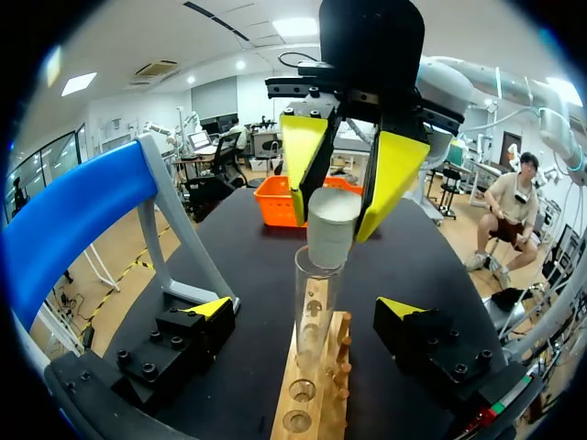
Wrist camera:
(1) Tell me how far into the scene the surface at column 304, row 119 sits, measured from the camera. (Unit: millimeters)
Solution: approx. 90 mm
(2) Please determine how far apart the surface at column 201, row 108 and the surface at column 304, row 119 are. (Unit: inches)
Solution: approx. 260.6 in
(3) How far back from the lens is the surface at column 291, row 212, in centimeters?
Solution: approx. 46.0 cm
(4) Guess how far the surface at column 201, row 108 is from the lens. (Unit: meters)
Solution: approx. 4.590 m
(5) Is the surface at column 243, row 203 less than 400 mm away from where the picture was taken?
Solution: no
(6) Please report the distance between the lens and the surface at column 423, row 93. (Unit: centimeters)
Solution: approx. 8.8 cm
